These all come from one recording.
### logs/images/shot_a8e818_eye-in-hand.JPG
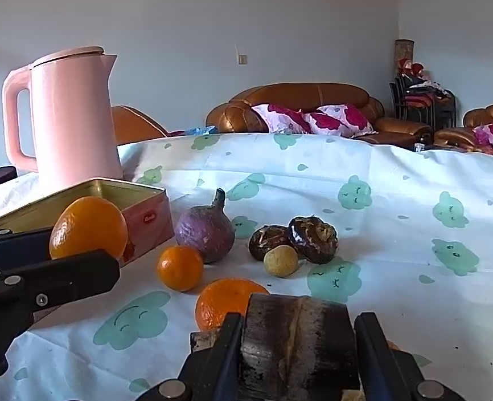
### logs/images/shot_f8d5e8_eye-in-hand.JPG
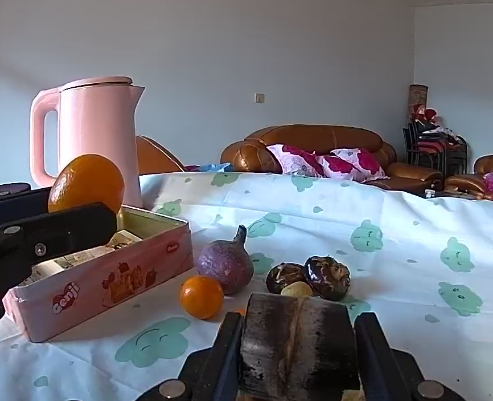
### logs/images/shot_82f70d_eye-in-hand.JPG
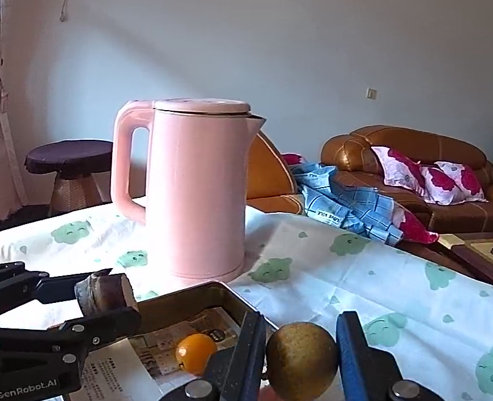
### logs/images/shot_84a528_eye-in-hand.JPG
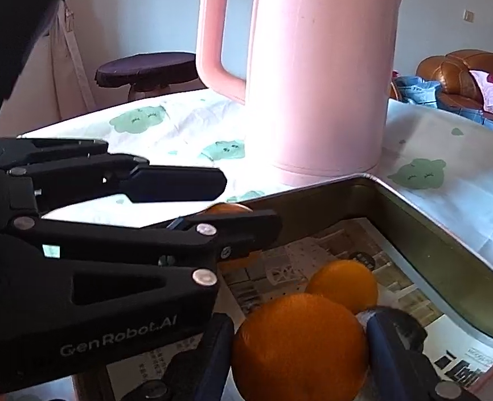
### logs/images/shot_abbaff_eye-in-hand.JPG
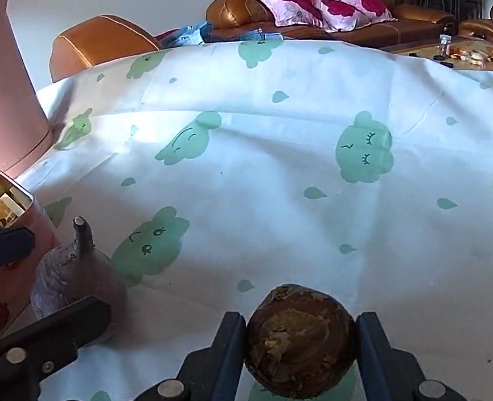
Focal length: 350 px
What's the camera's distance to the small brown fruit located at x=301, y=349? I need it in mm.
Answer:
Approx. 98 millimeters
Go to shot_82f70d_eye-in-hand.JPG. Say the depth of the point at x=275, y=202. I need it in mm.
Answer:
Approx. 1345 millimeters
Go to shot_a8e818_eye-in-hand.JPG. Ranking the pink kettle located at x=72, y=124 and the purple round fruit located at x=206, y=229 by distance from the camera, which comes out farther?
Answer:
The pink kettle
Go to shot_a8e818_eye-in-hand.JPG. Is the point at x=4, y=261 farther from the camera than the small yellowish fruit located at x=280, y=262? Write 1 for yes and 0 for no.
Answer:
0
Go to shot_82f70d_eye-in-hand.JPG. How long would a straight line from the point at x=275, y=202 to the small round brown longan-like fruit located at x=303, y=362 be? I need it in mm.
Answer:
Approx. 1249 millimeters
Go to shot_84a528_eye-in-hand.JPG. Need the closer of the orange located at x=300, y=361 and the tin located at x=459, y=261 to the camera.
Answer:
The orange
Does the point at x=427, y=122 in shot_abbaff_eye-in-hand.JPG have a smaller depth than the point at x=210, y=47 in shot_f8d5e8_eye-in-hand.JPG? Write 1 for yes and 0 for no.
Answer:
1
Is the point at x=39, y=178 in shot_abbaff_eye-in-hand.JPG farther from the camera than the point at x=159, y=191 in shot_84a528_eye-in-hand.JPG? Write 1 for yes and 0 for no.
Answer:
1
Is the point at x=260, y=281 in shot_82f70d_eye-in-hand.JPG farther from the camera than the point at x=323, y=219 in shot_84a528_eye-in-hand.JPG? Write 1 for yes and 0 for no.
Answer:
1
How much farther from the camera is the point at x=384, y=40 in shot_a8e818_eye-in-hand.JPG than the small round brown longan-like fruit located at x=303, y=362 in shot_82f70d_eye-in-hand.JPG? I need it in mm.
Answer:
3875 millimeters
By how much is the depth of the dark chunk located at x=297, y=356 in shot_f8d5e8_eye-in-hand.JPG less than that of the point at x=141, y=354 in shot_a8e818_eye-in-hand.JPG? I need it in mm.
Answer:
102 millimeters
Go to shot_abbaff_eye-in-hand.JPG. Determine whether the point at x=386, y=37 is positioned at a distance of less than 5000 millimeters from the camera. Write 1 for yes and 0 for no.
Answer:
1
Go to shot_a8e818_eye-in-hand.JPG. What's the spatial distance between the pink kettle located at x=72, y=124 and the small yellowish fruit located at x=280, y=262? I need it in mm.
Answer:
Approx. 369 millimeters
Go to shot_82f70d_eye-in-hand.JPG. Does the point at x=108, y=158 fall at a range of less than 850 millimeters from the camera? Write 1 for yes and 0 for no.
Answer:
0
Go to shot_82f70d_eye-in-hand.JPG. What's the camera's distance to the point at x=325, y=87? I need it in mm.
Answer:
Approx. 2678 millimeters
